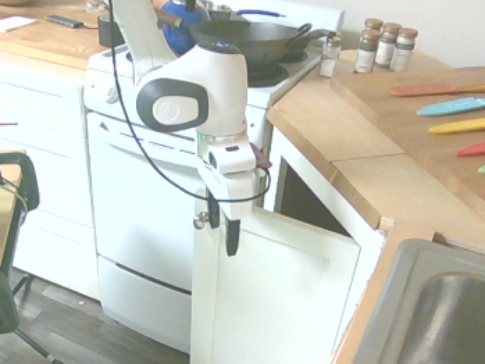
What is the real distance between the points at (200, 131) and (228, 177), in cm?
9.3
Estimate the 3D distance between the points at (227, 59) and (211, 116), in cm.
8.7
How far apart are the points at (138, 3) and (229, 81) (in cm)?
18.7
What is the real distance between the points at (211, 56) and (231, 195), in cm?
20.9
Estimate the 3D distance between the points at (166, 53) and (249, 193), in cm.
27.1
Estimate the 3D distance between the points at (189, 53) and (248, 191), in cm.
22.6
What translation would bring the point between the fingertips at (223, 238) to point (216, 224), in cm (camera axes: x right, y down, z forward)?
-1.2, -2.7, 2.8
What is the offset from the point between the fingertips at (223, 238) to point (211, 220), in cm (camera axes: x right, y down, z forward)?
-2.0, -3.5, 2.0
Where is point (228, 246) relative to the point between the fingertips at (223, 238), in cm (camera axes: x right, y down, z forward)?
0.8, 1.6, -4.8
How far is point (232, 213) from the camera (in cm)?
87.5
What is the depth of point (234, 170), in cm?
84.9
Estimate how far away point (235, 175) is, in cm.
85.5
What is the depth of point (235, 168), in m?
0.85
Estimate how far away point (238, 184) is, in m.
0.86
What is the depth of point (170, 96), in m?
0.80
